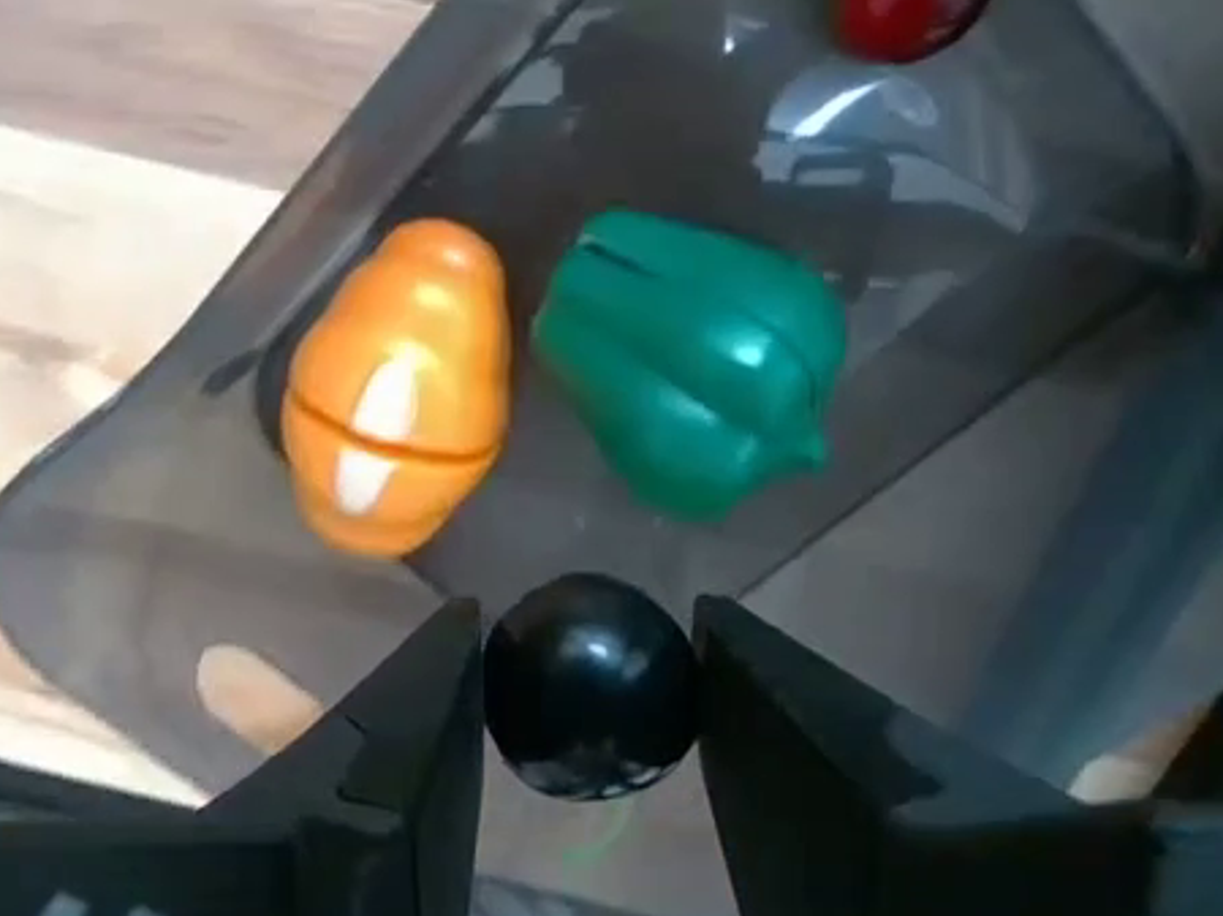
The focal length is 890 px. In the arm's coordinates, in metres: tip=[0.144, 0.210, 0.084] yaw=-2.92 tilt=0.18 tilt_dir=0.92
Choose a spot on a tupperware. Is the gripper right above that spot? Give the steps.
Tupperware: at (145, 460)
Spot straight below the gripper: (600, 634)
Offset right in the image ≈ -0.115 m
Offset up in the image ≈ -0.026 m, after correcting for the viewing angle (in raw pixels, the point is above the landing spot)
Image right, in the arm's axes = (cos(yaw), sin(yaw)) = (cos(-2.92), sin(-2.92)) = (-0.976, -0.220)
Image up, in the arm's axes = (-sin(yaw), cos(yaw)) = (0.220, -0.976)
Move = offset right × image right + offset up × image up = -0.115 × (-0.976, -0.220) + (-0.026) × (0.220, -0.976) = (0.107, 0.051) m
Target = tip + move = (0.144, 0.210) + (0.107, 0.051) = (0.251, 0.261) m
Length of the move = √(0.107² + 0.051²) = 0.119 m
Lined up (within 0.02 m)? 0.119 ≥ 0.02, so no
